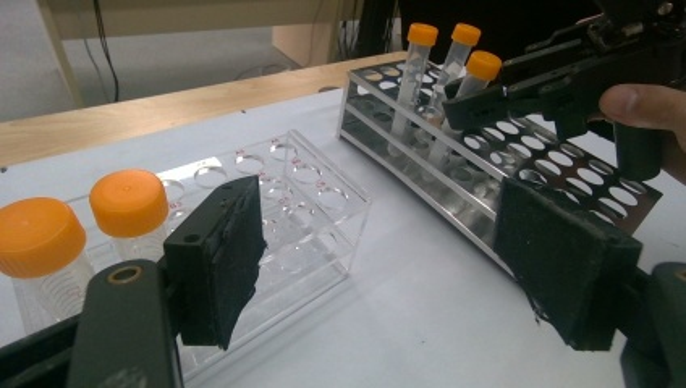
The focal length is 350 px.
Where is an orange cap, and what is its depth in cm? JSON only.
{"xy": [41, 230], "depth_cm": 9.2}
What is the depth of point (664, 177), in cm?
42.3
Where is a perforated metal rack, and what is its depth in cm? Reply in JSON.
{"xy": [513, 149], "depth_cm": 26.0}
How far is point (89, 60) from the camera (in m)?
1.70
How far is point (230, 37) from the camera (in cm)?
228.5
